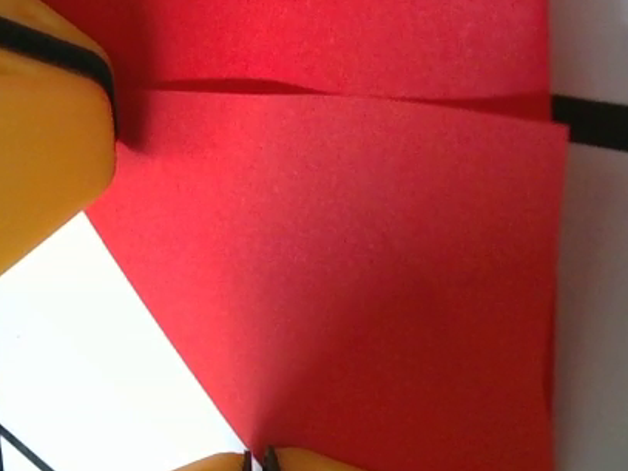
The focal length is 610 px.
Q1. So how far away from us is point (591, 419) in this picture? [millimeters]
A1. 65 millimeters

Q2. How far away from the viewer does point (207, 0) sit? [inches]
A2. 3.0 inches

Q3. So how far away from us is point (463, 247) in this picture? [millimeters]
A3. 66 millimeters

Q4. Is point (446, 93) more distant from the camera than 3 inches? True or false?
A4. false

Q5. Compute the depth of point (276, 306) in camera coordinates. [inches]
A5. 3.3 inches

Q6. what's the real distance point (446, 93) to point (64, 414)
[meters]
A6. 0.109 meters

